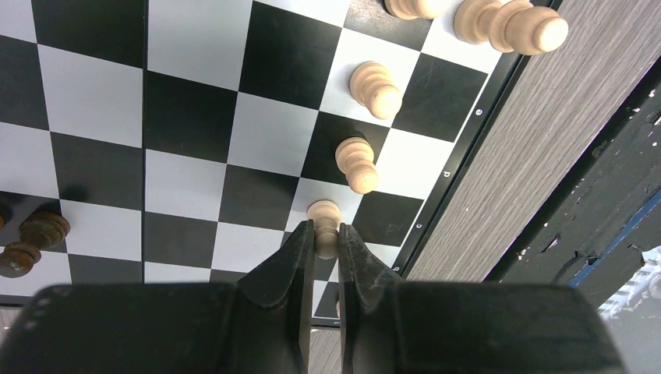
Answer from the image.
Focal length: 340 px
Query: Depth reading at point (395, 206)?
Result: 0.17 metres
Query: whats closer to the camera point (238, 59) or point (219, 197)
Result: Point (238, 59)
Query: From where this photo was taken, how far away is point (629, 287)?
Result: 0.26 metres
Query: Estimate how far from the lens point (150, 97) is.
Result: 0.12 metres
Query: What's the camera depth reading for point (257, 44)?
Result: 0.12 metres
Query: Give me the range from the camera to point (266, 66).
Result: 0.12 metres
